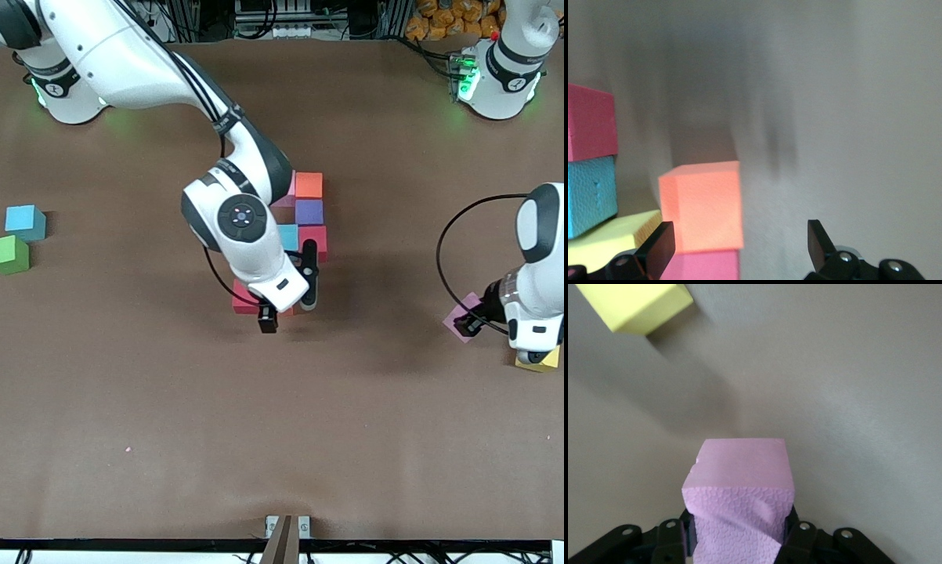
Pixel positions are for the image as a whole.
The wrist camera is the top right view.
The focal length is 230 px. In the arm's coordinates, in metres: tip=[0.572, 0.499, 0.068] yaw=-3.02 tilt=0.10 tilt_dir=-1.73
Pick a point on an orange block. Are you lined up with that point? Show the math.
Orange block: pixel (705, 204)
Spot straight below the gripper: (741, 221)
Error right in the image ≈ -0.025 m
Error up in the image ≈ 0.014 m
Image right, in the arm's axes = (cos(yaw), sin(yaw)) = (cos(-3.02), sin(-3.02)) = (-0.993, -0.121)
Image up, in the arm's axes = (-sin(yaw), cos(yaw)) = (0.121, -0.993)
Move = error right × image right + error up × image up = -0.025 × (-0.993, -0.121) + 0.014 × (0.121, -0.993) = (0.027, -0.011) m
New position = tip + move = (0.572, 0.499) + (0.027, -0.011) = (0.599, 0.488) m
Distance to move = √(0.027² + (-0.011)²) = 0.029 m
Lined up (within 0.02 m)? 0.029 ≥ 0.02, so no
